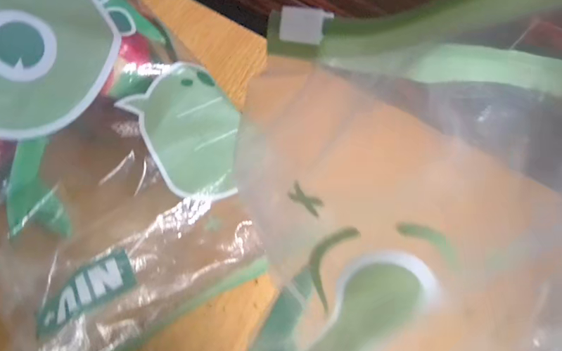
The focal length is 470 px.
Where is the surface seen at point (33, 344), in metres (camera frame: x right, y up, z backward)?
(-0.133, -0.083, -0.266)

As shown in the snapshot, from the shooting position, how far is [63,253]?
0.930ft

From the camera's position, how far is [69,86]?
0.964 ft

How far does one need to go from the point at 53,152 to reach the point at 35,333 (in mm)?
94

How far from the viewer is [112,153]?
11.93 inches

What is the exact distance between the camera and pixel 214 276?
329 millimetres

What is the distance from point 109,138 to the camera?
304 millimetres

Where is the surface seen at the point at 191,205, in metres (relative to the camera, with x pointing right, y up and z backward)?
(-0.060, -0.017, -0.324)

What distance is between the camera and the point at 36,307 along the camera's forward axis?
0.270m

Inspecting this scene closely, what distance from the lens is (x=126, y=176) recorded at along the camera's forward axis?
0.303m

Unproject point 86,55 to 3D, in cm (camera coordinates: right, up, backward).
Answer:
(-12.8, 7.4, -30.3)

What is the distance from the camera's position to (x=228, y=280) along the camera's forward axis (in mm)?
335

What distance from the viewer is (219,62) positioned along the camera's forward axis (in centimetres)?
49.7
